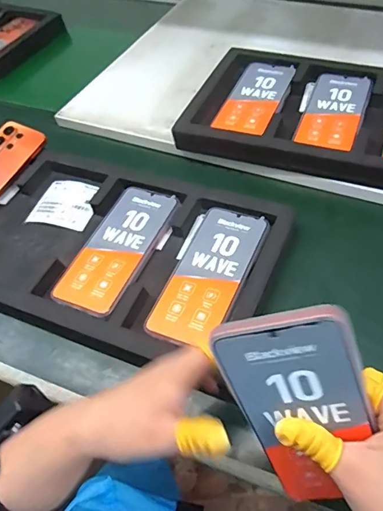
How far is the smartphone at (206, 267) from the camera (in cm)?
46.1
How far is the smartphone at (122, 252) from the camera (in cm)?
49.4
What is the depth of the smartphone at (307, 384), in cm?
26.8
